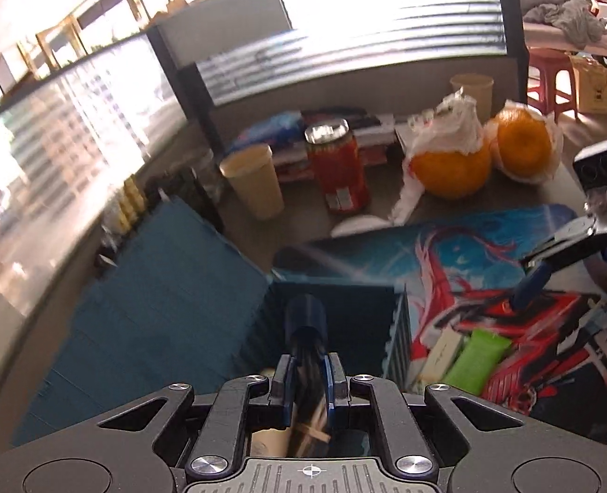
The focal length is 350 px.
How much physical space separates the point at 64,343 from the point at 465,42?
683mm

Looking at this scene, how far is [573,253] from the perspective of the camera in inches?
9.07

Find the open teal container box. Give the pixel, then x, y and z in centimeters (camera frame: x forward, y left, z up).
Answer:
(399, 334), at (22.9, -6.7, -6.0)

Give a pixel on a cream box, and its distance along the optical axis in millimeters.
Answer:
[444,353], 276 millimeters

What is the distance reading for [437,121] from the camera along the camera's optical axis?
0.367m

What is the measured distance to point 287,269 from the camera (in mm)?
429

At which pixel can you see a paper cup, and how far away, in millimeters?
(254, 180), 482 millimeters

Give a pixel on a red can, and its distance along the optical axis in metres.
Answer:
(338, 165), 0.427 metres

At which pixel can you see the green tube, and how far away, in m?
(477, 360), 0.257 m

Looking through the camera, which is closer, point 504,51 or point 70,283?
point 70,283

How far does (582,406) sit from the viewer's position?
196 millimetres

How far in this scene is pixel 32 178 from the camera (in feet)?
1.096

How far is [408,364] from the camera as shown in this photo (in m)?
0.278

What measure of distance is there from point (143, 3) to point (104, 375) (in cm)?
367.8

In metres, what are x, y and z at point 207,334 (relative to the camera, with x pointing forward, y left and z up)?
(0.228, 0.066, -0.060)

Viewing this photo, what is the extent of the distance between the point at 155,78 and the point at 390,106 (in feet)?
1.492

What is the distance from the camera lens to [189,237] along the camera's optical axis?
9.60 inches

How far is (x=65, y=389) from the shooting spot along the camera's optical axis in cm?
14.9

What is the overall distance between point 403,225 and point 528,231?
0.521 ft

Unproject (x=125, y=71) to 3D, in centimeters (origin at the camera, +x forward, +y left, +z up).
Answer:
(49.7, 31.2, 31.3)

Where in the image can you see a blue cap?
(307,329)

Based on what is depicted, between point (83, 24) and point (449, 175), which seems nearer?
point (449, 175)

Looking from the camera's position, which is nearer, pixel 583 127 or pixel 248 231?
pixel 248 231
